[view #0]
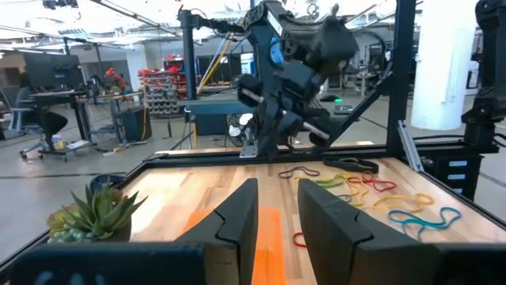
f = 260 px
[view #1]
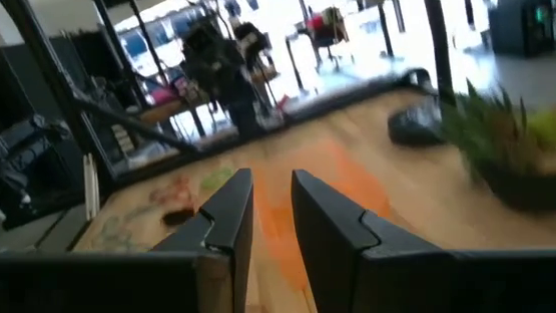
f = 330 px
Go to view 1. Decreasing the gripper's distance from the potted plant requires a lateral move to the right.
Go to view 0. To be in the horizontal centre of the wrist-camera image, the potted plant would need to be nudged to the right.
